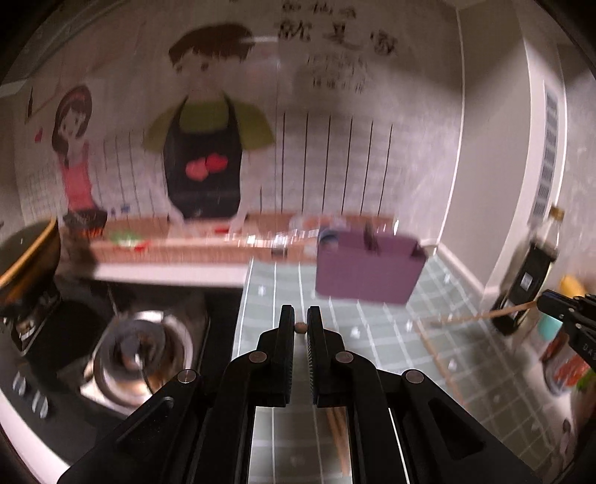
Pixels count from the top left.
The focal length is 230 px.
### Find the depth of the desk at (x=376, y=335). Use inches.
That's 13.0 in.

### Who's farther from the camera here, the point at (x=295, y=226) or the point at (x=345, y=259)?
Farther: the point at (x=295, y=226)

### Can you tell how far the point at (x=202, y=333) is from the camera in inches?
Roughly 12.0 in from the viewpoint.

